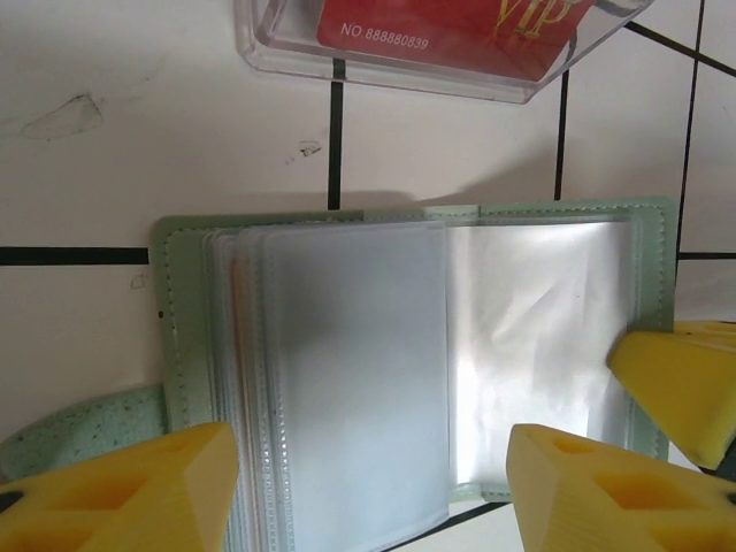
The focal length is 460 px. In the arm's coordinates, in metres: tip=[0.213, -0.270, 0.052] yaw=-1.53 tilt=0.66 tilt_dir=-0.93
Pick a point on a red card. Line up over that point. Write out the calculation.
Red card: pixel (514, 39)
Going straight down, the gripper lands at: (300, 392)
Offset right in the picture ≈ 0.067 m
Offset up in the picture ≈ 0.101 m
Picture right, in the arm's axes = (cos(yaw), sin(yaw)) = (cos(-1.53), sin(-1.53)) = (0.041, -0.999)
Picture up, in the arm's axes = (-sin(yaw), cos(yaw)) = (0.999, 0.041)
Move = offset right · picture right + offset up · picture up = 0.067 · (0.041, -0.999) + 0.101 · (0.999, 0.041) = (0.104, -0.063) m
New position = tip + move = (0.213, -0.270) + (0.104, -0.063) = (0.317, -0.333) m
Distance to move = √(0.104² + (-0.063)²) = 0.122 m
Lined up already (within 0.02 m)? 0.122 ≥ 0.02, so no
